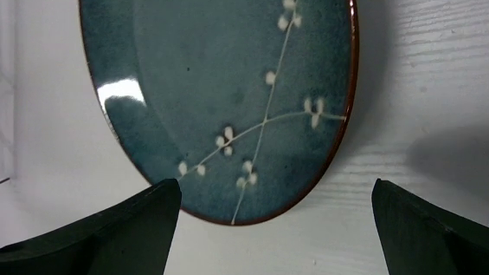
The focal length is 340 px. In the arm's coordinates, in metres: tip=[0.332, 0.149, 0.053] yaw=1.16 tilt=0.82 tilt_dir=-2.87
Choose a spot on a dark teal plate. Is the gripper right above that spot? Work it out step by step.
Dark teal plate: pixel (220, 36)
Where the gripper would land: (300, 171)
Error right in the image ≈ -0.063 m
Error up in the image ≈ 0.066 m
Image right, in the arm's axes = (cos(yaw), sin(yaw)) = (cos(1.16), sin(1.16)) = (0.399, 0.917)
Image up, in the arm's axes = (-sin(yaw), cos(yaw)) = (-0.917, 0.399)
Move = error right * image right + error up * image up = -0.063 * (0.399, 0.917) + 0.066 * (-0.917, 0.399) = (-0.086, -0.031) m
Goal = tip + move = (0.332, 0.149) + (-0.086, -0.031) = (0.246, 0.118) m
Length of the move = sqrt((-0.086)^2 + (-0.031)^2) = 0.091 m
Lined up (within 0.02 m)? 0.091 >= 0.02, so no
